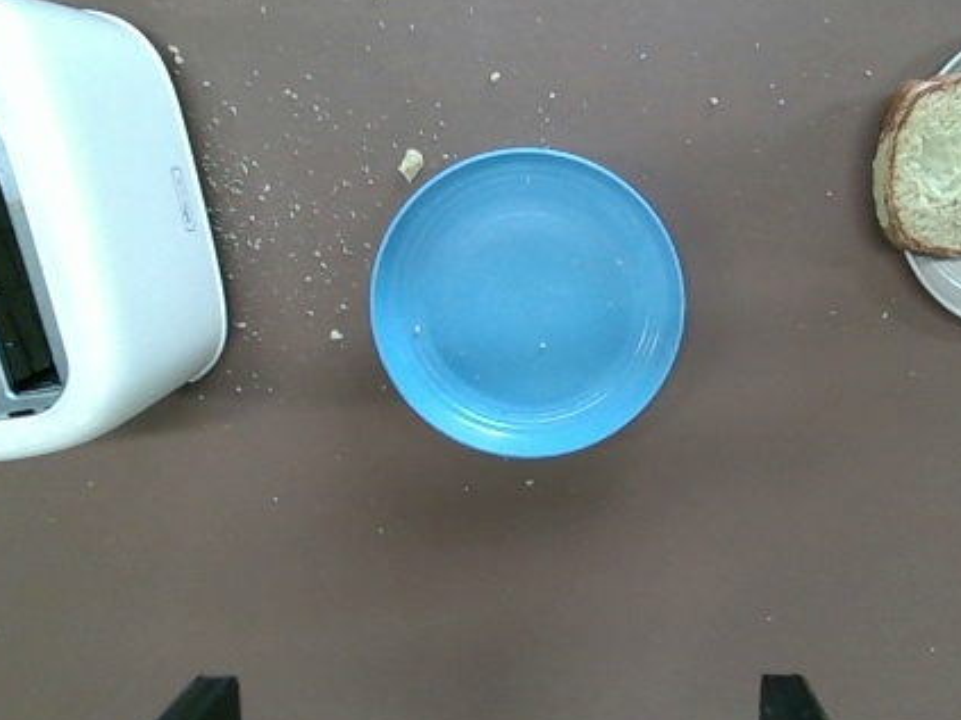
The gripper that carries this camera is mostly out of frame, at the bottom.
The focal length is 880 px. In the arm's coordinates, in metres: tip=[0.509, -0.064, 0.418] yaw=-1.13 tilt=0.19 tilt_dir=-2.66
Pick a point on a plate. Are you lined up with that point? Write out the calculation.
Plate: at (530, 278)
Where the gripper would land: (536, 280)
Error right in the image ≈ -0.005 m
Error up in the image ≈ 0.002 m
Image right, in the arm's axes = (cos(yaw), sin(yaw)) = (cos(-1.13), sin(-1.13)) = (0.427, -0.904)
Image up, in the arm's axes = (-sin(yaw), cos(yaw)) = (0.904, 0.427)
Move = error right × image right + error up × image up = -0.005 × (0.427, -0.904) + 0.002 × (0.904, 0.427) = (0.000, 0.005) m
Target = tip + move = (0.509, -0.064) + (0.000, 0.005) = (0.509, -0.059) m
Distance to move = √(0.000² + 0.005²) = 0.005 m
Lined up (within 0.02 m)? 0.005 < 0.02, so yes
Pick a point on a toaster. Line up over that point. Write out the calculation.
Toaster: at (30, 119)
Where the gripper would land: (536, 280)
Error right in the image ≈ -0.222 m
Error up in the image ≈ 0.109 m
Image right, in the arm's axes = (cos(yaw), sin(yaw)) = (cos(-1.13), sin(-1.13)) = (0.427, -0.904)
Image up, in the arm's axes = (-sin(yaw), cos(yaw)) = (0.904, 0.427)
Move = error right × image right + error up × image up = -0.222 × (0.427, -0.904) + 0.109 × (0.904, 0.427) = (0.004, 0.247) m
Target = tip + move = (0.509, -0.064) + (0.004, 0.247) = (0.513, 0.183) m
Distance to move = √(0.004² + 0.247²) = 0.247 m
Lined up before moving (within 0.02 m)? 0.247 ≥ 0.02, so no
